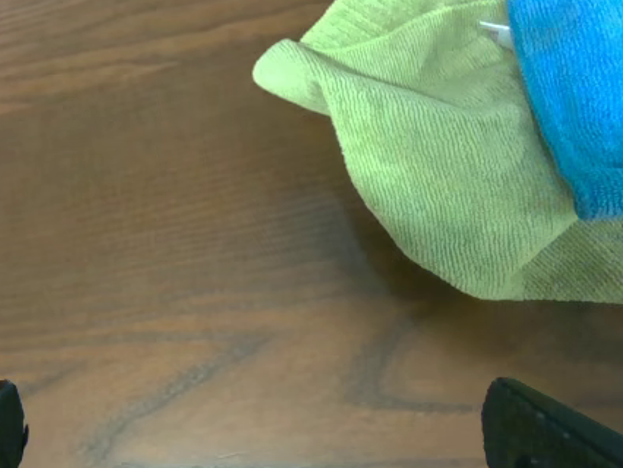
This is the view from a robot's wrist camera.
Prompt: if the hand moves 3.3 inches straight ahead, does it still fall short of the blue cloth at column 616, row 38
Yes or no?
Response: Yes.

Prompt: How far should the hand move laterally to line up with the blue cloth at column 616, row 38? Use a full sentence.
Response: Relative to the jaws, the side-to-side position of the blue cloth at column 616, row 38 is 152 millimetres to the right.

